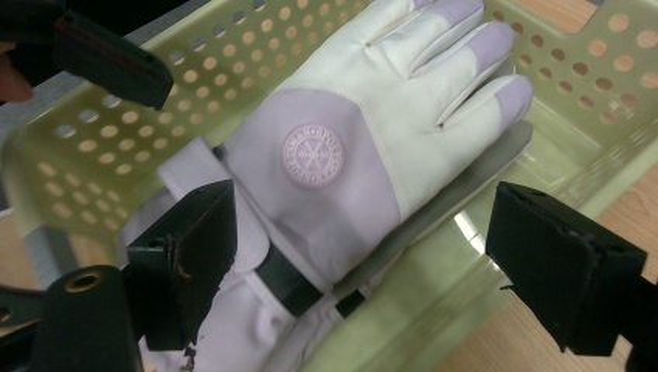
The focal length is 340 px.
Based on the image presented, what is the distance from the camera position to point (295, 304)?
14.5 centimetres

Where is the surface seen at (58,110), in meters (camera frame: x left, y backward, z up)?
(0.147, -0.182, 0.041)

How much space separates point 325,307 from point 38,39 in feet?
0.53

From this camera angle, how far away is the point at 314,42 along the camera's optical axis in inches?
10.18

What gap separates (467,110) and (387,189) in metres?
0.06

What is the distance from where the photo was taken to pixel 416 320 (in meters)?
0.19

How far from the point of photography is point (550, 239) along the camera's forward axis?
0.240 ft

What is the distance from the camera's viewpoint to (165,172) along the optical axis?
0.16 meters

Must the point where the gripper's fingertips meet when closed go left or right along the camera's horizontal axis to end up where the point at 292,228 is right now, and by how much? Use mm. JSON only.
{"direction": "left", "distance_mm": 25}

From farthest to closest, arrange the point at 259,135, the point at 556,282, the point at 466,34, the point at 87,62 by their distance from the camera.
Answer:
the point at 466,34
the point at 259,135
the point at 87,62
the point at 556,282

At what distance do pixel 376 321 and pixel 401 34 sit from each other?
0.515 ft

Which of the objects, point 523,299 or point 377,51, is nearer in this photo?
point 523,299

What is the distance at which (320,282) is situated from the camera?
0.480 ft

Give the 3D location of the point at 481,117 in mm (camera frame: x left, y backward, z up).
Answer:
(-74, -161, 33)

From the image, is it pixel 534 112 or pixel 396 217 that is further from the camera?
pixel 534 112

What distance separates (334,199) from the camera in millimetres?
156

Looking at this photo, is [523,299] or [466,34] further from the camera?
[466,34]

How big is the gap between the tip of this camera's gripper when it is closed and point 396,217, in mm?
45

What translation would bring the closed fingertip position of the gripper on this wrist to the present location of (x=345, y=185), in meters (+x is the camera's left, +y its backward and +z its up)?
(0.001, -0.045, 0.007)

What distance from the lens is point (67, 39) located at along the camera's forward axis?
120mm

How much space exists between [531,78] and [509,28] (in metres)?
0.05

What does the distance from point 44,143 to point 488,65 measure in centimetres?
24.4

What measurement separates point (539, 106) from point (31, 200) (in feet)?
0.97

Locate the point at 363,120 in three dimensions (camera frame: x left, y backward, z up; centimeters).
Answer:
(-1.7, -16.1, 3.1)

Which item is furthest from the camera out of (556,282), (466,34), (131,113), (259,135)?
(131,113)

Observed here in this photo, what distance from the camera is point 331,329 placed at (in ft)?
0.59

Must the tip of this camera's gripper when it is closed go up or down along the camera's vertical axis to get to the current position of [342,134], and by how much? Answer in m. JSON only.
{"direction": "up", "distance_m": 0.031}
